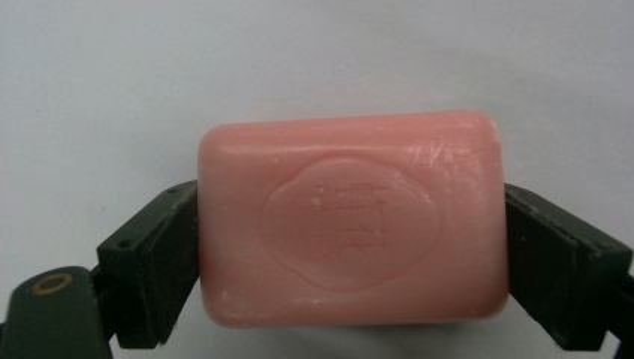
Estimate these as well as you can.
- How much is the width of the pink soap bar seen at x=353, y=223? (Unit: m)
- Around 0.047 m across.
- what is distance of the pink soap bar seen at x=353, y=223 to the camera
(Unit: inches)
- Close to 2.9 in.
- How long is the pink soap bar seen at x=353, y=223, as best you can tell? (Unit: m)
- Roughly 0.072 m at its longest.
